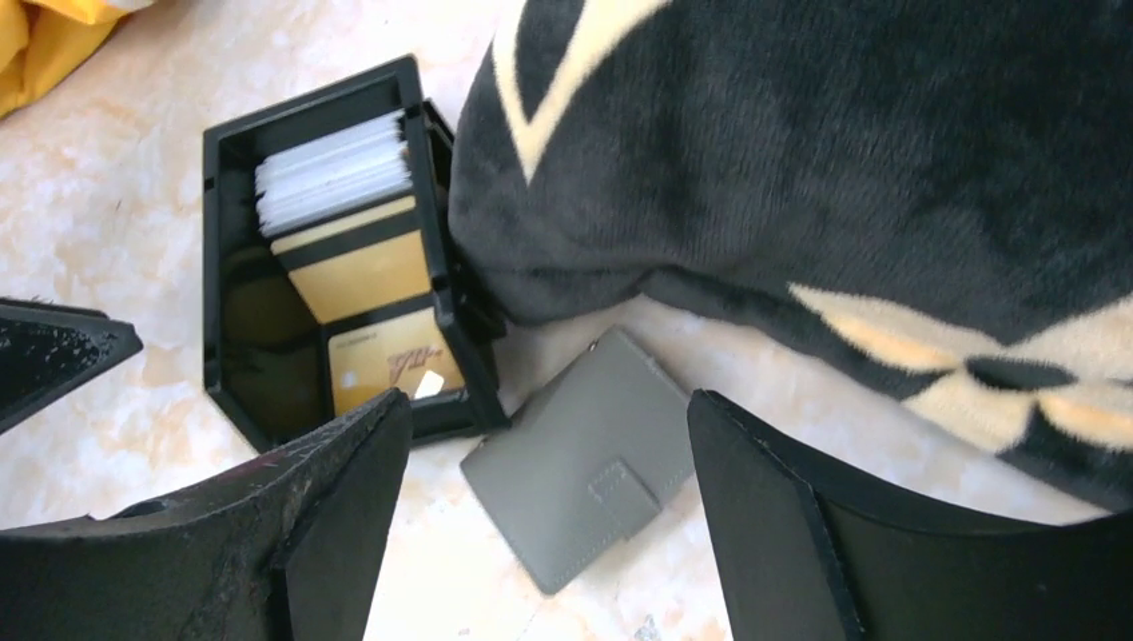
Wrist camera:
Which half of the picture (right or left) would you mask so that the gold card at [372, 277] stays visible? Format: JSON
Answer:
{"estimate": "right"}
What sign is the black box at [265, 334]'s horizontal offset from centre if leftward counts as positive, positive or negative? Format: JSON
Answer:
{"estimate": "positive"}
